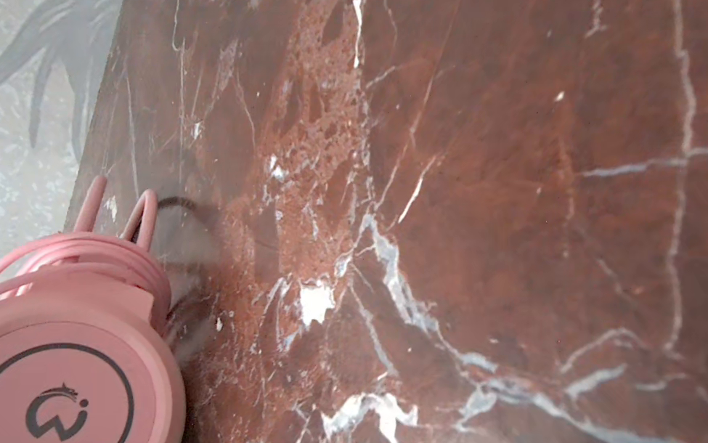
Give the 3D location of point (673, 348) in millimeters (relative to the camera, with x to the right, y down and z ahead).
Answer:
(55, 20, 76)

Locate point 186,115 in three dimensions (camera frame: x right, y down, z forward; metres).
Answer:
(-0.100, -0.059, 0.328)

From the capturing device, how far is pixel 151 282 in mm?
256

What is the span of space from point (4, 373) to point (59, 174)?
558mm

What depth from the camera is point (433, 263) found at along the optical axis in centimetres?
12.7

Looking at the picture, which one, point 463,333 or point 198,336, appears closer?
point 463,333

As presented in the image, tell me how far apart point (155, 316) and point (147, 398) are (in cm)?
4.8

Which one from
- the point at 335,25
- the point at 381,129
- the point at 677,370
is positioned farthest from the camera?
the point at 335,25

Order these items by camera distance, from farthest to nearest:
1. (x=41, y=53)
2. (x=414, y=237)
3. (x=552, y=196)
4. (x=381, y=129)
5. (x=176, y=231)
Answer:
(x=41, y=53) → (x=176, y=231) → (x=381, y=129) → (x=414, y=237) → (x=552, y=196)

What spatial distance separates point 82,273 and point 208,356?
0.211 ft

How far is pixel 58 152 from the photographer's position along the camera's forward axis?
2.247 ft

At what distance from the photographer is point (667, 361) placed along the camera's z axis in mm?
76

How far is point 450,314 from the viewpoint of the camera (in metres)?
0.118

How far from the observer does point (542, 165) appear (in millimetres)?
106

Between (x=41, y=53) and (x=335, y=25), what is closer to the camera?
(x=335, y=25)

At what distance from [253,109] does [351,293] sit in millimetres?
123

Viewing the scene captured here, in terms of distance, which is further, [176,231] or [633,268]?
[176,231]

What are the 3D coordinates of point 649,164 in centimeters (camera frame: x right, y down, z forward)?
(5.5, -1.0, 8.6)

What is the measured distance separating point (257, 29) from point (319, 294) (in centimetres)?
14.9

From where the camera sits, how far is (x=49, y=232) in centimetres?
71.4

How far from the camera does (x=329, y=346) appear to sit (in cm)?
15.7

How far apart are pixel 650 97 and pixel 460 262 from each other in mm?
53

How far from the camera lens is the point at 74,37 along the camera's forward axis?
65.1 cm
